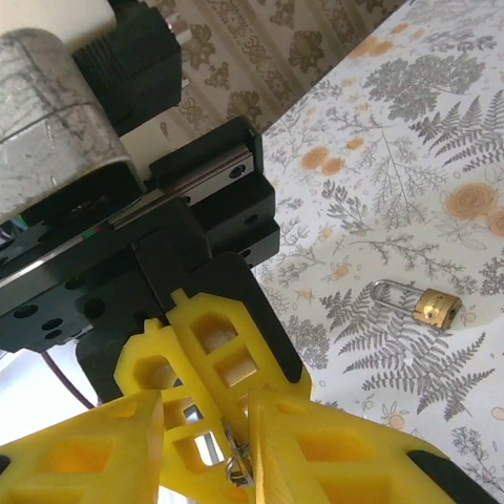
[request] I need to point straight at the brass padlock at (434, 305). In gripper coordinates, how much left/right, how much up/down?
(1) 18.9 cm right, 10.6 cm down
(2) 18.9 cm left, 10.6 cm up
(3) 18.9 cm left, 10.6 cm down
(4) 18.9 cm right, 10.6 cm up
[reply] 1
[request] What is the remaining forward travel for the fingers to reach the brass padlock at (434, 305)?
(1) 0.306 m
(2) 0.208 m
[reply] 2
